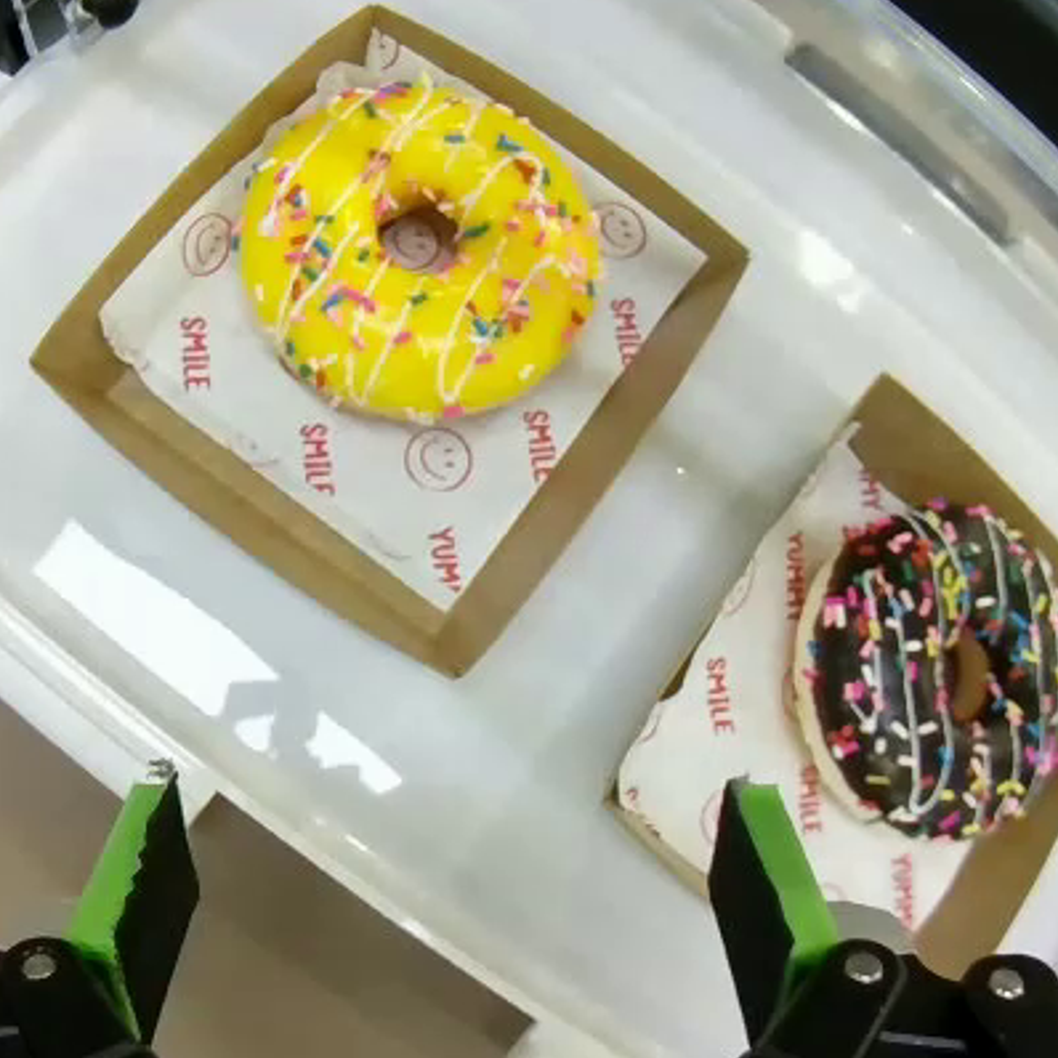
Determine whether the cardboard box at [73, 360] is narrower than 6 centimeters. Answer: nope
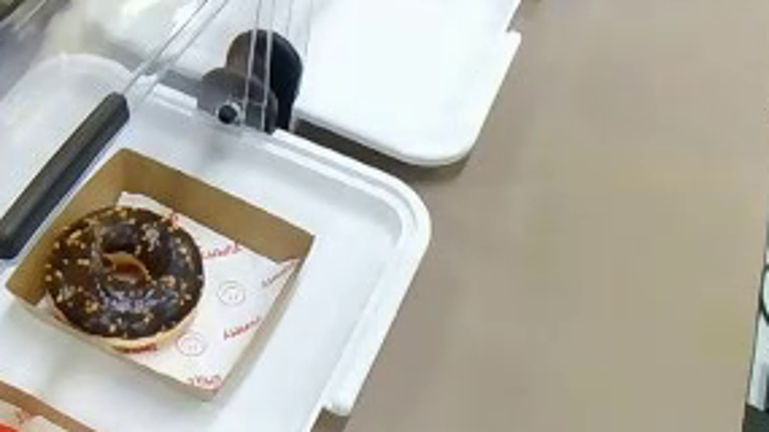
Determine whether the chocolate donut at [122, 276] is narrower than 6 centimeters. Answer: nope
